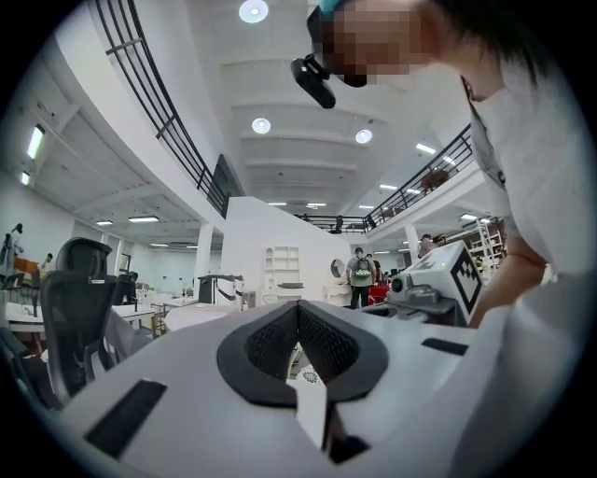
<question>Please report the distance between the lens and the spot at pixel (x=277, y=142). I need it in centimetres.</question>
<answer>422.9 centimetres from the camera.</answer>
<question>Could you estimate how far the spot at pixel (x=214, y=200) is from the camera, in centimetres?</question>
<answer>363.8 centimetres.</answer>
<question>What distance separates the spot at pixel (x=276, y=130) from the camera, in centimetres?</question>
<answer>About 382.8 centimetres.</answer>
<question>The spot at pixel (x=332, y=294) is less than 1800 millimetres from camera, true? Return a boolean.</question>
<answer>false</answer>
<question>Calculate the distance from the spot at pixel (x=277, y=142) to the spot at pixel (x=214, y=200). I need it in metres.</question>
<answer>approx 2.800 metres</answer>
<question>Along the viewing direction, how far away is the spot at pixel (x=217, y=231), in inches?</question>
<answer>The camera is 141.6 inches from the spot at pixel (x=217, y=231).</answer>
